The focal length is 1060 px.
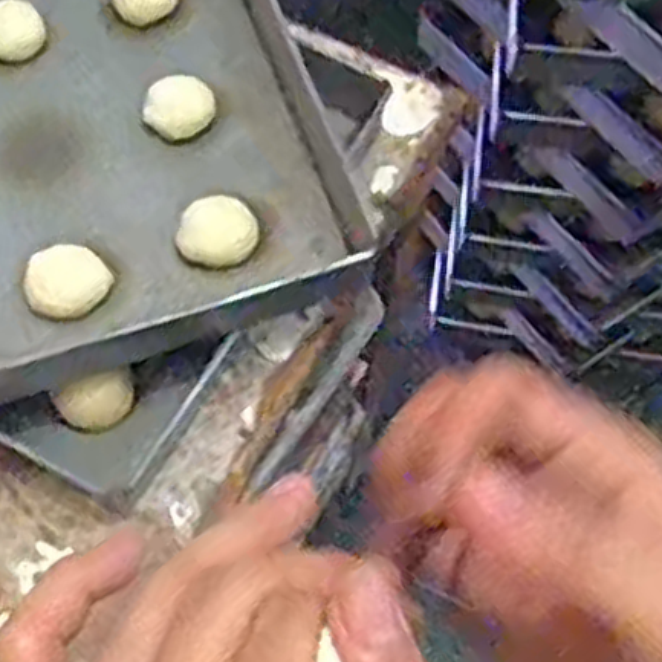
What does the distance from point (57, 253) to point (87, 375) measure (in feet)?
0.302

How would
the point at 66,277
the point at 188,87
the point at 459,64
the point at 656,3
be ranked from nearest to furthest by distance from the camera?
the point at 66,277 < the point at 188,87 < the point at 656,3 < the point at 459,64

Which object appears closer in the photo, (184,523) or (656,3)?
(184,523)

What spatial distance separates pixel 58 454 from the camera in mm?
759

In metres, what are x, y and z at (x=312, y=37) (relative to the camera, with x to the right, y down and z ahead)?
(-0.017, -0.258, 0.933)

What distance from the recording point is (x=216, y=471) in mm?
774

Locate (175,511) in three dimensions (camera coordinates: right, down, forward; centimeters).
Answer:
(-11.3, 13.0, 76.8)

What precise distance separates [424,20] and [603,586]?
48.73 inches

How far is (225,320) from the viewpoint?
31.15 inches

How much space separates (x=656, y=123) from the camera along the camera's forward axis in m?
1.194

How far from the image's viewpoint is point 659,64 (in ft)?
3.724

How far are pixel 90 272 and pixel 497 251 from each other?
2.752ft

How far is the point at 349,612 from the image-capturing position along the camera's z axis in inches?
8.41

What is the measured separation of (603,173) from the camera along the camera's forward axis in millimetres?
1283

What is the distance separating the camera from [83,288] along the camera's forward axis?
758 mm

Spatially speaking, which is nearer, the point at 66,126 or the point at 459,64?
the point at 66,126

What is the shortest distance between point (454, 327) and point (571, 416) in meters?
1.372

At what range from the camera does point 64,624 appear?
0.244 m

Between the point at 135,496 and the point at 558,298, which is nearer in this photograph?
the point at 135,496

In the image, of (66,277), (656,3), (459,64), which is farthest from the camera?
(459,64)

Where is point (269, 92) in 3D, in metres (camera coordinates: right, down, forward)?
(-0.051, -0.194, 0.863)

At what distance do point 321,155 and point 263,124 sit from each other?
7.3cm

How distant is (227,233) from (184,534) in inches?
8.64
